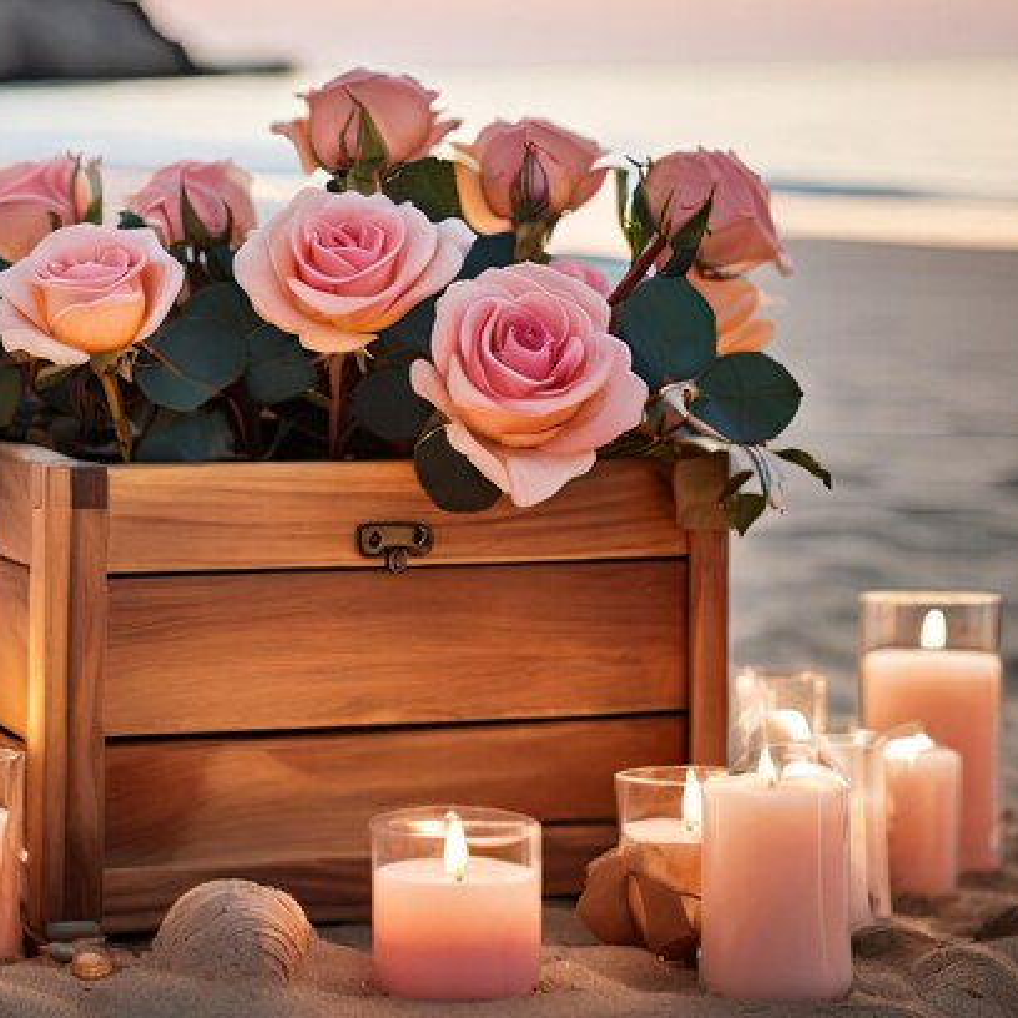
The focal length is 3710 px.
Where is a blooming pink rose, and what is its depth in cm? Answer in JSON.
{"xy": [527, 378], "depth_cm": 144.9}
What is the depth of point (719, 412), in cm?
151.7
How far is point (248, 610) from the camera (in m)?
1.50
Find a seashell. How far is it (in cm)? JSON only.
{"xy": [233, 931], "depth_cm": 139.4}
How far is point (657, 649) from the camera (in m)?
1.57
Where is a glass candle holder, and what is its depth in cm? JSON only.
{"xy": [941, 692], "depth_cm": 166.4}
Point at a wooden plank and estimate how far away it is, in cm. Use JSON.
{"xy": [392, 647], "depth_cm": 152.3}
